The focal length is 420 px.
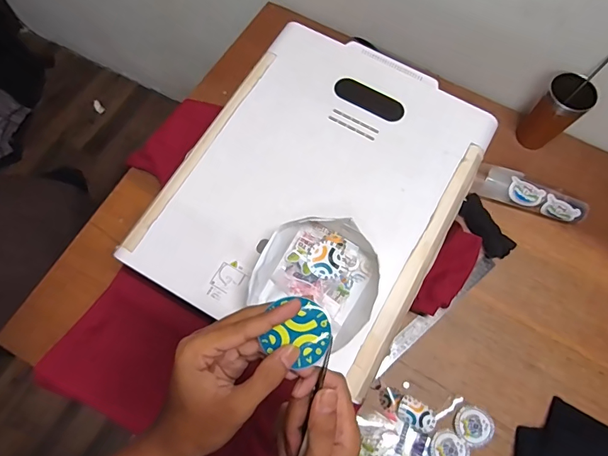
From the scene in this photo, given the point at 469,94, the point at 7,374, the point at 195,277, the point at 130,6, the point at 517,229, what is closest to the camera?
the point at 195,277

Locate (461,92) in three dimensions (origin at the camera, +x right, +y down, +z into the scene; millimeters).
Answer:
(363, -311, 972)

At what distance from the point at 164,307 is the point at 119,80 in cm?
155.8

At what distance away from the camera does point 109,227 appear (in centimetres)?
80.0

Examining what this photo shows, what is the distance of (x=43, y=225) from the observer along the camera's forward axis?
1044 mm

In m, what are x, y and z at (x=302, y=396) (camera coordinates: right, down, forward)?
(-0.001, 0.136, 0.340)

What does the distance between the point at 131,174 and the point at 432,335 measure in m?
0.64

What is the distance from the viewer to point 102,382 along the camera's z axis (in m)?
0.67

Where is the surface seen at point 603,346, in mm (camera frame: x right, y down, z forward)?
(528, 208, 746)

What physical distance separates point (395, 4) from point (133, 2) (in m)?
1.26

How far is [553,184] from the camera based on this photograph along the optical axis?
87.0 cm

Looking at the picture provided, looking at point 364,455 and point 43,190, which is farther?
point 43,190

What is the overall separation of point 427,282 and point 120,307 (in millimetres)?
532

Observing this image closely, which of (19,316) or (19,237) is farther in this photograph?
(19,237)

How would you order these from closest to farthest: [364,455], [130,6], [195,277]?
[195,277] < [364,455] < [130,6]

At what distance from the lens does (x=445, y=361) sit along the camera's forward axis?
2.383 feet

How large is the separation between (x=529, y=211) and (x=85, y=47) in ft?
6.27

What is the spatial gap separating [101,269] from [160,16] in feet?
4.82

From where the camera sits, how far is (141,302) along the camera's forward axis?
703mm

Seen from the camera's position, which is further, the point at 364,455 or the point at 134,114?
the point at 134,114

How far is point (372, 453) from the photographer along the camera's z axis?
2.212ft

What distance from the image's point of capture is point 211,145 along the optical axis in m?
0.67

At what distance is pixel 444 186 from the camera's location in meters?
0.64
